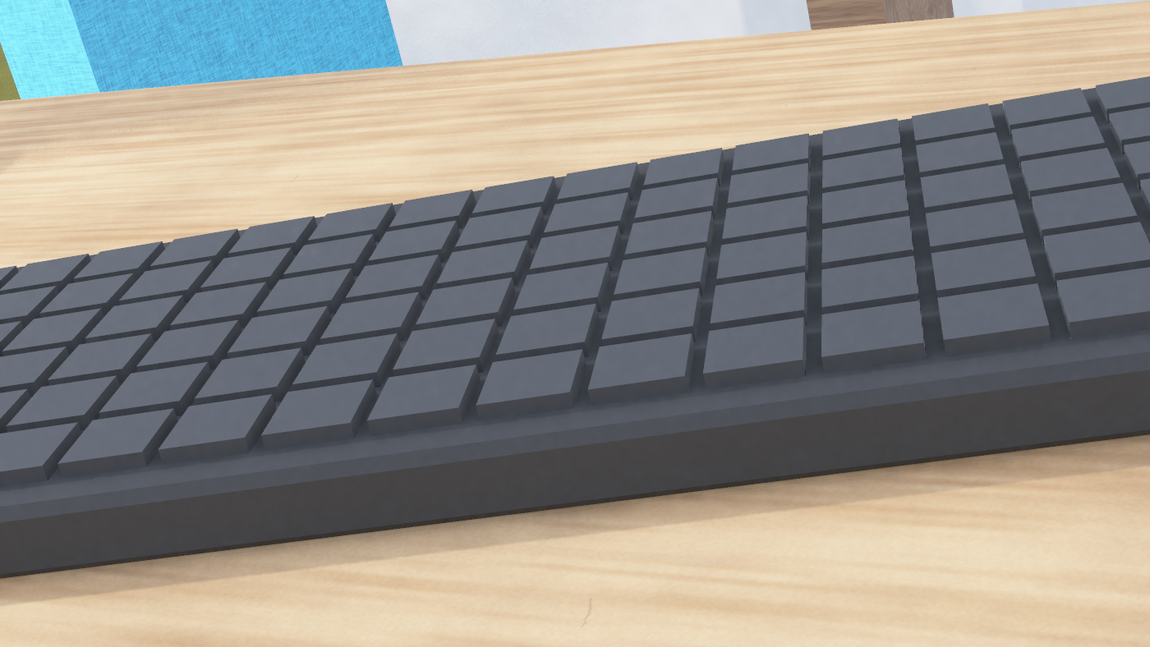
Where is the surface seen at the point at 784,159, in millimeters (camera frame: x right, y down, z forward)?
(44, -34, 360)

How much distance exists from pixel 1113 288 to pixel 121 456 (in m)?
0.167

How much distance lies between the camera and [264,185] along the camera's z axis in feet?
1.600

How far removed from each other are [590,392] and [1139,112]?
0.442ft

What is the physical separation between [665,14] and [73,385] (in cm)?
283.2

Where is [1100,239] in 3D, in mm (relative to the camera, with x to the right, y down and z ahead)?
(88, -14, 289)

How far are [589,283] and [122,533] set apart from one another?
95 millimetres

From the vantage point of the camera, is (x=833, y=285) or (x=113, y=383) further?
(x=113, y=383)

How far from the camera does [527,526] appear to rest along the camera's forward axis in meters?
0.278

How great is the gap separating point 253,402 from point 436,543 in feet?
0.158

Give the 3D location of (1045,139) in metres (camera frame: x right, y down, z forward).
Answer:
(0.092, -0.036, 0.337)

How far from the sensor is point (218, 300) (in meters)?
0.357

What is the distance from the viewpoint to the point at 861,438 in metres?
0.266

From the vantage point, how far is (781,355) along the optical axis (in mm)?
275

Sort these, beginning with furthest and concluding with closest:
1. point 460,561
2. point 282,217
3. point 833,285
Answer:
1. point 282,217
2. point 833,285
3. point 460,561

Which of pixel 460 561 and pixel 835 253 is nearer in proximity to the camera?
pixel 460 561

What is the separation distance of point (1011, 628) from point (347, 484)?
0.111 meters

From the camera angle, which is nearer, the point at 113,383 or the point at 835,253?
the point at 835,253

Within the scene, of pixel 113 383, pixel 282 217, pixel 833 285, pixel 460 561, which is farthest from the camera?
pixel 282 217

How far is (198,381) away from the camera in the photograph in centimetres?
32.2

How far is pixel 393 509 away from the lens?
0.928 feet

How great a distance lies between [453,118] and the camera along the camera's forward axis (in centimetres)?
50.8

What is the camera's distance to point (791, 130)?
1.409ft
